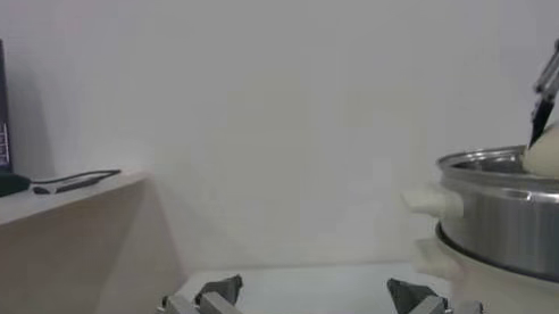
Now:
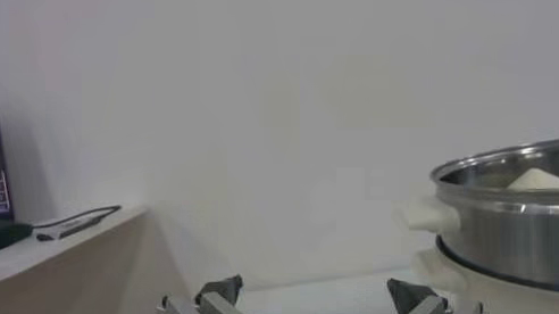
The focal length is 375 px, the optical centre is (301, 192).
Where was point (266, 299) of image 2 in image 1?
[257, 278]
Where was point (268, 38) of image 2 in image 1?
[285, 15]
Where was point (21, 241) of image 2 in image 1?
[17, 193]
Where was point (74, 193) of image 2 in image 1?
[75, 154]
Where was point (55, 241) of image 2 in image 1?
[51, 195]
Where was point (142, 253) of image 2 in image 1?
[138, 221]
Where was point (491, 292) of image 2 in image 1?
[489, 282]
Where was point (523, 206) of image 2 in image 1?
[529, 194]
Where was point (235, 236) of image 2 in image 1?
[233, 212]
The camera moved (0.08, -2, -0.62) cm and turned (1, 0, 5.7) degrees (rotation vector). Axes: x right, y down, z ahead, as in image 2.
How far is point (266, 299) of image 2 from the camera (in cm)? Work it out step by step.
In image 1: (257, 278)
Lens distortion: small
With the camera's turn undone = (257, 278) rotated by (-1, 0, -5.7) degrees = (266, 289)
Disparity in y = 289 - 299 = -10 px
Pixels from centre = 289 - 192 = 97 px
Depth = (focal length · move down - pixels from centre · move ahead) / disparity = (375 · (-2) - 97 · (-0.62)) / (-10) = (-750 - (-60.14)) / (-10) = -689.86 / (-10) = 69.0 cm
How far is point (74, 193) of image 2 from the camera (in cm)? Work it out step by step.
In image 1: (75, 154)
Lens distortion: small
With the camera's turn undone = (75, 154) rotated by (-1, 0, -5.7) degrees = (73, 183)
Disparity in y = 183 - 193 = -10 px
Pixels from centre = 183 - 192 = -9 px
Depth = (focal length · move down - pixels from centre · move ahead) / disparity = (375 · (-2) - (-9) · (-0.62)) / (-10) = (-750 - 5.58) / (-10) = -755.58 / (-10) = 75.6 cm
